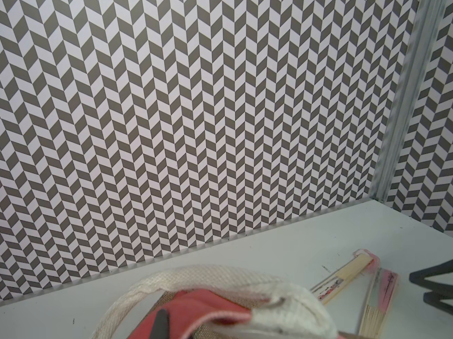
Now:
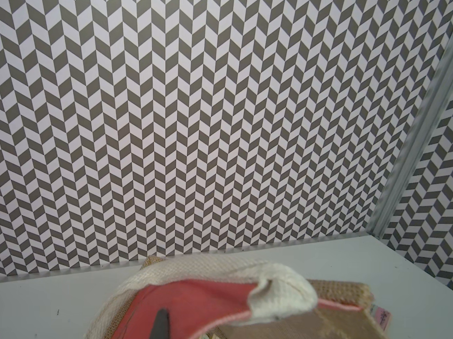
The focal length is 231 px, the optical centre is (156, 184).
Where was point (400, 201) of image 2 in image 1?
[398, 161]
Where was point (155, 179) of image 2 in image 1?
[148, 180]
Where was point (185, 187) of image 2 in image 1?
[179, 183]
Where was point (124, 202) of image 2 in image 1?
[122, 207]
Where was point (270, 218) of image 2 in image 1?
[269, 199]
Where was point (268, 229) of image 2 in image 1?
[268, 210]
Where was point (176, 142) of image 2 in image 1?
[164, 142]
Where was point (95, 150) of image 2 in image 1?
[86, 162]
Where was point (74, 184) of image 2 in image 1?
[72, 197]
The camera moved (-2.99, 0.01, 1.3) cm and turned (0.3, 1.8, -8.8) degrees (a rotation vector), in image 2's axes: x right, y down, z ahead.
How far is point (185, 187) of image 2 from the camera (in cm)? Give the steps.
In image 1: (179, 183)
Lens distortion: small
Without the rotation = (179, 183) rotated by (-0.3, -1.8, 8.8) degrees = (172, 187)
Disparity in x = 172 − 185 = -13 px
Pixels from centre = 172 − 156 = 16 px
Depth = (focal length × move right − pixels from centre × move ahead) ÷ disparity = (231 × (-2.99) − 16 × 1.3) ÷ (-13) = (-690.69 − 20.8) ÷ (-13) = -711.49 ÷ (-13) = 54.7 cm
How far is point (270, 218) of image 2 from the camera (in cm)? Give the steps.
In image 1: (269, 199)
Lens distortion: small
Without the rotation = (269, 199) rotated by (-0.3, -1.8, 8.8) degrees = (257, 216)
Disparity in x = 257 − 270 = -13 px
Pixels from centre = 257 − 156 = 101 px
Depth = (focal length × move right − pixels from centre × move ahead) ÷ disparity = (231 × (-2.99) − 101 × 1.3) ÷ (-13) = (-690.69 − 131.3) ÷ (-13) = -821.99 ÷ (-13) = 63.2 cm
